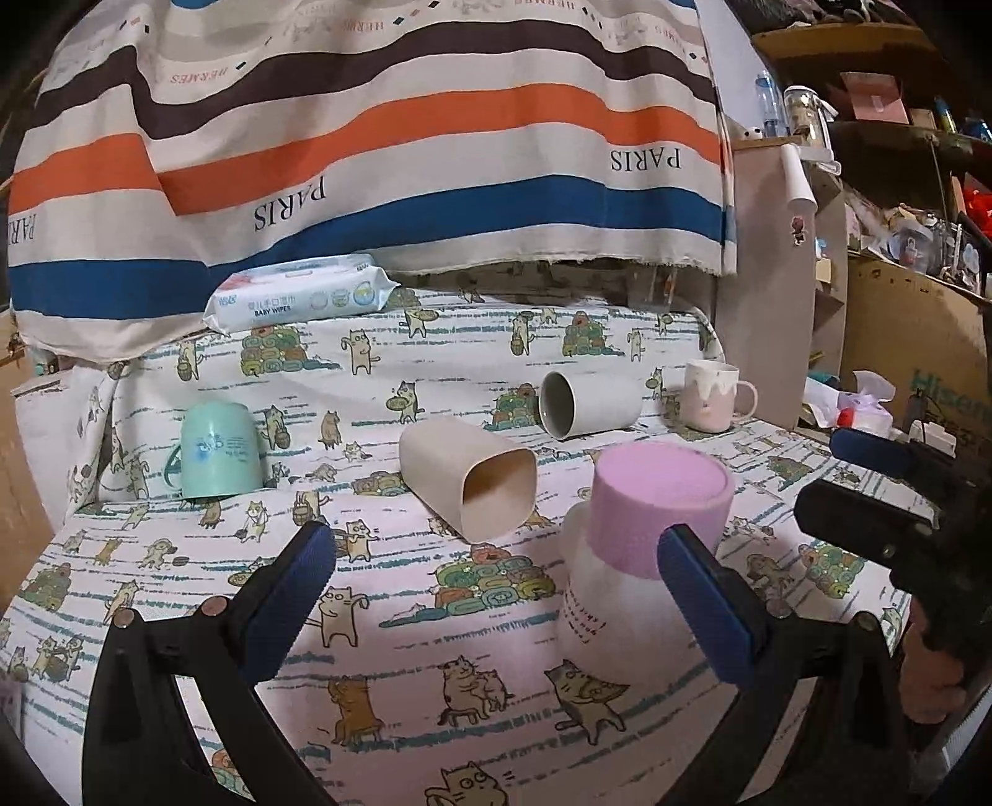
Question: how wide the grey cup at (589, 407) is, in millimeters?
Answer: I'd estimate 72mm.

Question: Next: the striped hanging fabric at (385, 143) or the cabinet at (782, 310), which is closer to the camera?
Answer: That would be the striped hanging fabric.

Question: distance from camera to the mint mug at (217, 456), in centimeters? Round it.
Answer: Depth: 28cm.

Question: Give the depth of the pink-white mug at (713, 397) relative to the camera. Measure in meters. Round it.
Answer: I'd estimate 0.46m.

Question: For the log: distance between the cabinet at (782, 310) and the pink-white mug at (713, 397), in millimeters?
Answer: The distance is about 223mm.

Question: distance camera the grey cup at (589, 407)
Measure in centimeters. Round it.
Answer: About 42cm from the camera.

